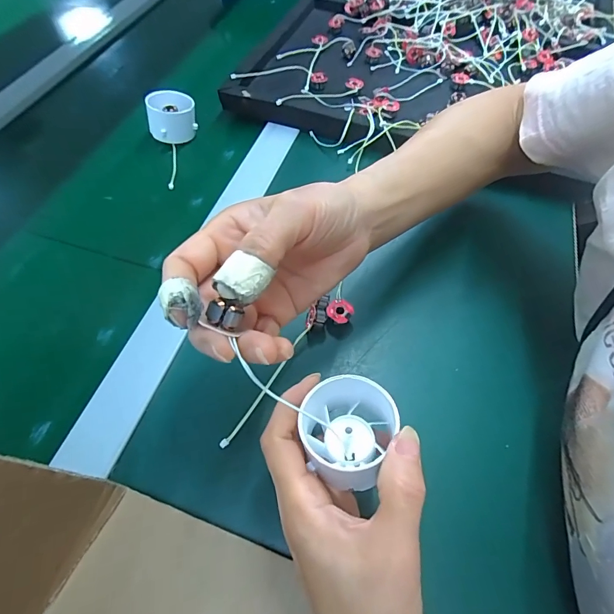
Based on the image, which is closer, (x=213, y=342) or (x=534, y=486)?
(x=213, y=342)

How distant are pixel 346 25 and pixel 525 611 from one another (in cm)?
63.6

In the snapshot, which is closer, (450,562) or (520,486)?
(450,562)

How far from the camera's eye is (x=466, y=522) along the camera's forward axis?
9.35 inches

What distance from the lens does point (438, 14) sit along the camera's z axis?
512 mm

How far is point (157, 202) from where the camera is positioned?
0.391 m

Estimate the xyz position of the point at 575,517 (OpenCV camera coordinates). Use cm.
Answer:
(13.8, 10.8, 20.4)

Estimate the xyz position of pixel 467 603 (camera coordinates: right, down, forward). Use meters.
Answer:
(0.088, 0.163, 0.219)

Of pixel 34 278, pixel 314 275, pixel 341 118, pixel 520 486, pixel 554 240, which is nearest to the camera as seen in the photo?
pixel 314 275

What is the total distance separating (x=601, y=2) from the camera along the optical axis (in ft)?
1.961

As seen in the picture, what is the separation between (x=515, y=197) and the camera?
1.296 feet

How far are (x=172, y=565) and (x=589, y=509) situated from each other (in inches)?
8.63

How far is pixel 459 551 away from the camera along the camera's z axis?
0.752 ft

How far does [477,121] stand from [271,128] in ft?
0.786

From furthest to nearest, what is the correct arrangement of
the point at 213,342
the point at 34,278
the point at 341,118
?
the point at 341,118
the point at 34,278
the point at 213,342

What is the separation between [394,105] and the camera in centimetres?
42.7

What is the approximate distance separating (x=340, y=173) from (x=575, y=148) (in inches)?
8.30

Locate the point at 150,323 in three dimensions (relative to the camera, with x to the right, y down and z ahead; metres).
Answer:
(-0.123, 0.012, 0.302)

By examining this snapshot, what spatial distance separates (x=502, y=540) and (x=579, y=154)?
253 millimetres

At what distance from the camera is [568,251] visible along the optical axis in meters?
0.370

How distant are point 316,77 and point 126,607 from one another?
1.650ft

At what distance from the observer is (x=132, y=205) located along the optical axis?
0.390 m

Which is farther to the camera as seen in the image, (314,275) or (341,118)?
(341,118)
